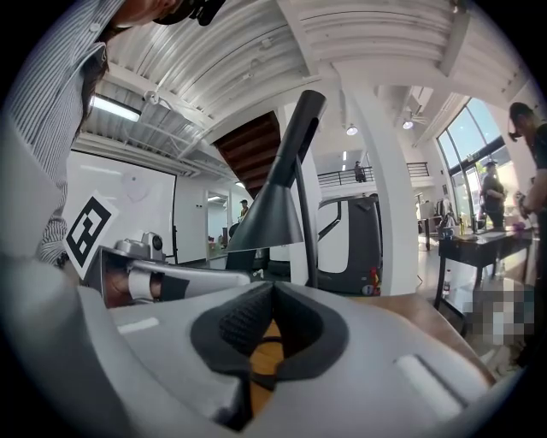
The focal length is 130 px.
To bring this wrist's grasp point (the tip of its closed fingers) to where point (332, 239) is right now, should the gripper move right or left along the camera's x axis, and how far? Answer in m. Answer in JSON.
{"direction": "right", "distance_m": 0.630}

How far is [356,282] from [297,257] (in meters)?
0.68

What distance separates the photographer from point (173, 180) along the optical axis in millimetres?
1191

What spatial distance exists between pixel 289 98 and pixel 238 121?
77.1cm

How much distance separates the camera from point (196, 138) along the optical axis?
182.2cm

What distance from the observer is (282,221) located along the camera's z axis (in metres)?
0.17

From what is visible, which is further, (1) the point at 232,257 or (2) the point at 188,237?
(2) the point at 188,237

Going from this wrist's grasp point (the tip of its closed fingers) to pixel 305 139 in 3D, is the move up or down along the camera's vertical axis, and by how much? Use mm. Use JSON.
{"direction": "up", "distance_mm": 168}

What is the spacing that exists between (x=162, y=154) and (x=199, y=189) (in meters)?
1.30

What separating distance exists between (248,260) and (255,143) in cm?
195.1

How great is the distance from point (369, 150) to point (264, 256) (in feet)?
7.22

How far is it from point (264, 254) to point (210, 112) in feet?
8.54

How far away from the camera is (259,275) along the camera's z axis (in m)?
1.94

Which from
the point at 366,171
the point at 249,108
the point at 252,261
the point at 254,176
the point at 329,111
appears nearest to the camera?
the point at 252,261

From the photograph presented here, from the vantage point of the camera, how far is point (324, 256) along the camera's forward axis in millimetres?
1362

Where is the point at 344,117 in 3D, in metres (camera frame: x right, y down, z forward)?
(3.256, -4.707, 4.686)

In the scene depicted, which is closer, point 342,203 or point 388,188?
point 388,188

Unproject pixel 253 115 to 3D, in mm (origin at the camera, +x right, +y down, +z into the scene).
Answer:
(-290, -1427, 1510)

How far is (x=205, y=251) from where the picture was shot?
325.7cm

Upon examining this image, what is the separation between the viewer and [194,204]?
10.097 ft

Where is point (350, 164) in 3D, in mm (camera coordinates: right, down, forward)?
(4534, -3181, 6672)

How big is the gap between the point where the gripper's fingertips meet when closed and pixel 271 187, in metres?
0.13

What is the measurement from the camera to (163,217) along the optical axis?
3.576 feet

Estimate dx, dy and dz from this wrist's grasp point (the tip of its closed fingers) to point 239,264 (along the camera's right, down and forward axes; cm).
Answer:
(-30.8, 37.1, 101.3)

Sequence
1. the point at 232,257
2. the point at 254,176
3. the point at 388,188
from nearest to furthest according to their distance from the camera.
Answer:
1. the point at 388,188
2. the point at 232,257
3. the point at 254,176

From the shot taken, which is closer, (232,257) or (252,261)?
(252,261)

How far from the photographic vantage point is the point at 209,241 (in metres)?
3.54
